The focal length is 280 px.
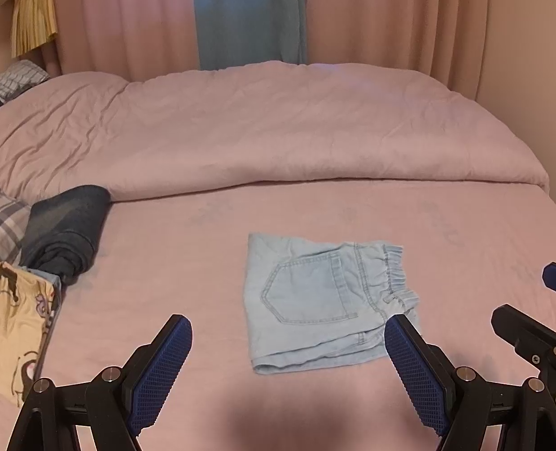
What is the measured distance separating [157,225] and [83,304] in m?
0.210

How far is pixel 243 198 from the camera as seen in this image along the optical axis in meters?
0.544

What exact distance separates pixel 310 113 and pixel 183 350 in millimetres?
669

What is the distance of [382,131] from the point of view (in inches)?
22.67

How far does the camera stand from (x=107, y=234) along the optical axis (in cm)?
49.5

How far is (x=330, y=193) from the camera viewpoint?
1.773 ft

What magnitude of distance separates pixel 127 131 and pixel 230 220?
19.76 inches

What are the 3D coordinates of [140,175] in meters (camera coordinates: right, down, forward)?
(-0.294, -0.108, 0.537)

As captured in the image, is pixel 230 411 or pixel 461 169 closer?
pixel 230 411

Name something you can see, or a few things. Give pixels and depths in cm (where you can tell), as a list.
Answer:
- dark folded garment (67, 231): 40.3 cm
- pink bed sheet (202, 276): 41.6 cm
- cartoon-print cloth (14, 329)
- pink duvet (247, 132): 59.2 cm

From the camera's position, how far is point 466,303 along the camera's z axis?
33.6 cm

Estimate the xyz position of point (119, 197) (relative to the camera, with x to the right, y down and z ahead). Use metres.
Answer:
(-0.357, -0.066, 0.553)

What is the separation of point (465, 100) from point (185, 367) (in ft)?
3.775

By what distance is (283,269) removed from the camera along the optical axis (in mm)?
371

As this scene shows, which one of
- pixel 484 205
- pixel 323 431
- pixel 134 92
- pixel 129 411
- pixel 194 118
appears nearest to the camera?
pixel 129 411

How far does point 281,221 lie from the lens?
494mm

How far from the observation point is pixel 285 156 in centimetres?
53.8

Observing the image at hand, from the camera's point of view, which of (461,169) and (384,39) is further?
(384,39)
